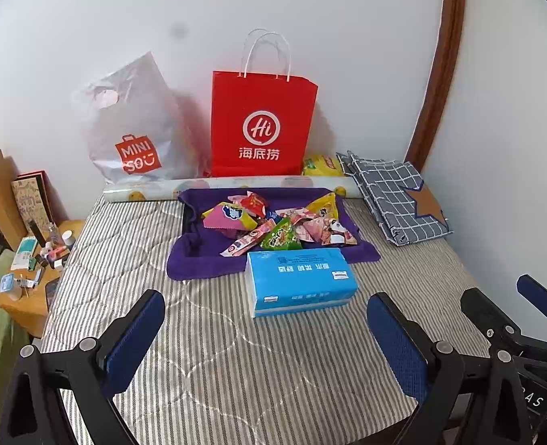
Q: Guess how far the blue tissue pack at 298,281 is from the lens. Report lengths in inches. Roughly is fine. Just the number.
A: 13
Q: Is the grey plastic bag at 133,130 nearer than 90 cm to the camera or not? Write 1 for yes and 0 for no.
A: 1
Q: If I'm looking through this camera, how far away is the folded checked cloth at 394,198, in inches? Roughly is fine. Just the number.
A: 24
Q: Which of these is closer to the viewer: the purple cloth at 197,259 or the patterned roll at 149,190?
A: purple cloth
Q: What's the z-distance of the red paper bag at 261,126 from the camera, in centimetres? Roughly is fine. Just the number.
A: 53
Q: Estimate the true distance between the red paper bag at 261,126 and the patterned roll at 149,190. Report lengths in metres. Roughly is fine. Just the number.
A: 0.29
